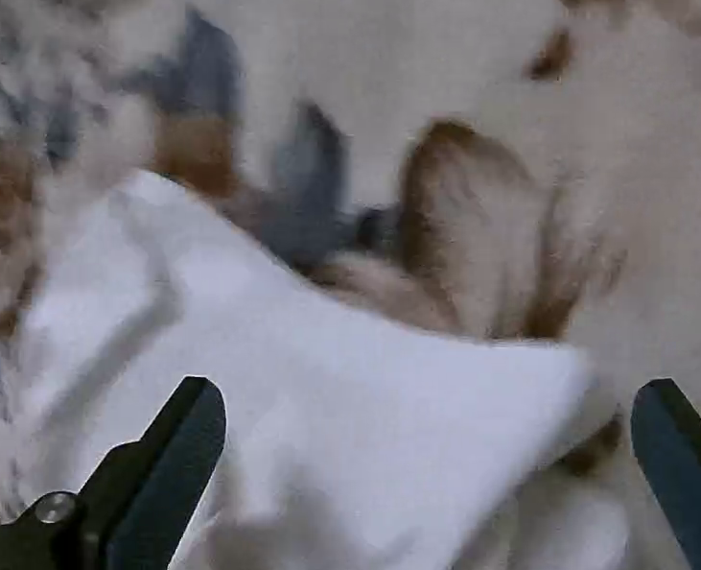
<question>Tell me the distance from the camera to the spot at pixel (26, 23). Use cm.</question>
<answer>31.9</answer>
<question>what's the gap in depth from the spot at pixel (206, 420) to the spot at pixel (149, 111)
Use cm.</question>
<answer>13.0</answer>
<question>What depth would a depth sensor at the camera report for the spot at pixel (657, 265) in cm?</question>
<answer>13.3</answer>
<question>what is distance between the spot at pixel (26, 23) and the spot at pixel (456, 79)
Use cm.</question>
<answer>30.9</answer>
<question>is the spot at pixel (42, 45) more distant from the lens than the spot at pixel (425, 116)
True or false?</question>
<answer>true</answer>
